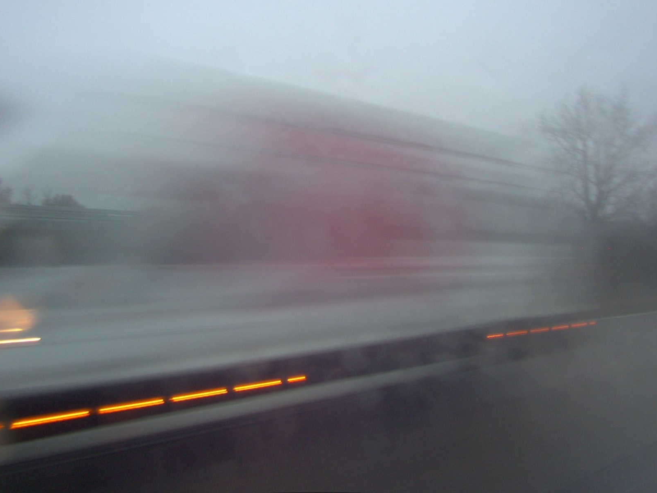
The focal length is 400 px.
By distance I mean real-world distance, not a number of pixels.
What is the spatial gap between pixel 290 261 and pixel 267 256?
11.0 inches

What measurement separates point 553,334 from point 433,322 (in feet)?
6.37

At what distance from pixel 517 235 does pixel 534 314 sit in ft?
2.78

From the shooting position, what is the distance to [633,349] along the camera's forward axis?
6.12 meters

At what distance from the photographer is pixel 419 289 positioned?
3.45 meters

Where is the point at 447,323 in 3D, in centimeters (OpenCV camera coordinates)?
(107, 67, 363)

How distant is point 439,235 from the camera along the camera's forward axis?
3.61 m

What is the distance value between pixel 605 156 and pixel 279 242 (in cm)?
473

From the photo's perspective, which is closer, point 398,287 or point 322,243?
point 398,287

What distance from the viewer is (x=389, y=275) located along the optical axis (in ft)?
10.8

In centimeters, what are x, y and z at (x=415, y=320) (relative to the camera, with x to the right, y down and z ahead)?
(73, 59, 341)

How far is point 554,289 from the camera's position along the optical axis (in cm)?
450

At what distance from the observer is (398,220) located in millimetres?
3385

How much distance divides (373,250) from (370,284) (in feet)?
0.91

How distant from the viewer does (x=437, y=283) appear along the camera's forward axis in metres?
3.54

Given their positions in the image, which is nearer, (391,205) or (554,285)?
(391,205)

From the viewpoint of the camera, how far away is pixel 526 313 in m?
4.23

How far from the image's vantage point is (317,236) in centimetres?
411

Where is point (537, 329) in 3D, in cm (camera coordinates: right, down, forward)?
(218, 83, 424)

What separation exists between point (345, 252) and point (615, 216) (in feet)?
13.3

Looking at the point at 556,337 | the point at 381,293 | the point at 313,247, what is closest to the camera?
the point at 381,293

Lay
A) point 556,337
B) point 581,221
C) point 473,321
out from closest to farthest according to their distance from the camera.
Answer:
point 473,321 → point 556,337 → point 581,221

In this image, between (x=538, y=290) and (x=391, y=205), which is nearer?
(x=391, y=205)
